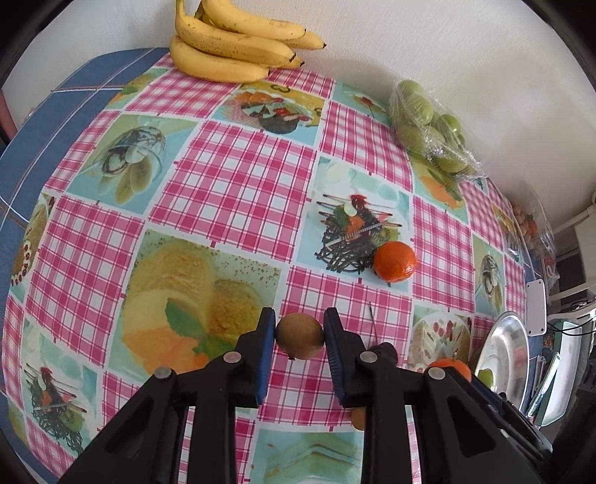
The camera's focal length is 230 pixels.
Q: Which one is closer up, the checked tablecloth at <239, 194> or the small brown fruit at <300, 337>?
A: the small brown fruit
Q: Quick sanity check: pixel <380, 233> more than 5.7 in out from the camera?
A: yes
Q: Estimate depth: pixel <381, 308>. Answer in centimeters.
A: roughly 18.9 cm
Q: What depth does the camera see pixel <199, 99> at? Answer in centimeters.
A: roughly 20.7 cm
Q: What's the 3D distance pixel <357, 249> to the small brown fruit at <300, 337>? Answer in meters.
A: roughly 0.116 m
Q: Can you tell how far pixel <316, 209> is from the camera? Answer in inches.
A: roughly 7.9 in
